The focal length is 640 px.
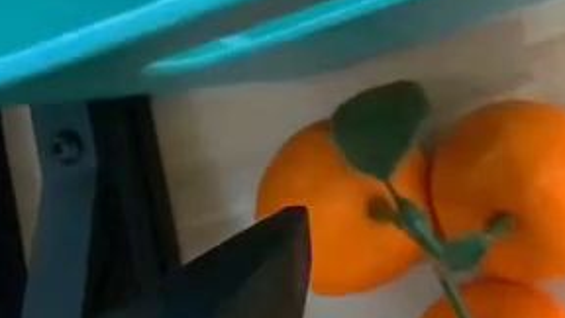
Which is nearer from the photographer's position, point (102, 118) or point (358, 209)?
point (358, 209)

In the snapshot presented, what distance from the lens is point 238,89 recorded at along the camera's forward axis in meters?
0.19

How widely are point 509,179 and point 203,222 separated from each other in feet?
0.33

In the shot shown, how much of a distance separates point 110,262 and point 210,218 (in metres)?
0.03

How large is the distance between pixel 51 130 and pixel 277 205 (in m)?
0.07

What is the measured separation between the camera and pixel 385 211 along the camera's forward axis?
0.445 feet

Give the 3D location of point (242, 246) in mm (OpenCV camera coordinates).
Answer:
(-5, 12, 91)

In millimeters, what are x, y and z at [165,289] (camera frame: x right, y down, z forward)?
(-13, 15, 78)

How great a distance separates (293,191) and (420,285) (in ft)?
0.17

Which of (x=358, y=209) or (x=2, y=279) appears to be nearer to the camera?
(x=358, y=209)

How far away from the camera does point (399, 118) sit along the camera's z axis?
5.54 inches

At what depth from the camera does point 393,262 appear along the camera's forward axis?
14.2 cm

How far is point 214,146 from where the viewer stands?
0.20 m

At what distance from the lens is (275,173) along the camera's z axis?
152 mm

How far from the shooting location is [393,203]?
0.434 ft

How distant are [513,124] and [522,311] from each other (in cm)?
4.1

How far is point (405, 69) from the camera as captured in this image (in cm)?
17.1

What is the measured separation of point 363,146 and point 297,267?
4.4 centimetres

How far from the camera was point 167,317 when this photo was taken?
71mm

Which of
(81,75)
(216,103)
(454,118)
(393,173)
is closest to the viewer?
(81,75)

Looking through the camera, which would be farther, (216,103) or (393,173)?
(216,103)

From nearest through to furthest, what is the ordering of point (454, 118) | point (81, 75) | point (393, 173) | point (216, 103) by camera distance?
point (81, 75) < point (393, 173) < point (454, 118) < point (216, 103)

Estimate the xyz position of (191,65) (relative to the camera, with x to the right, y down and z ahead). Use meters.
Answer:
(-0.012, -0.013, 0.094)
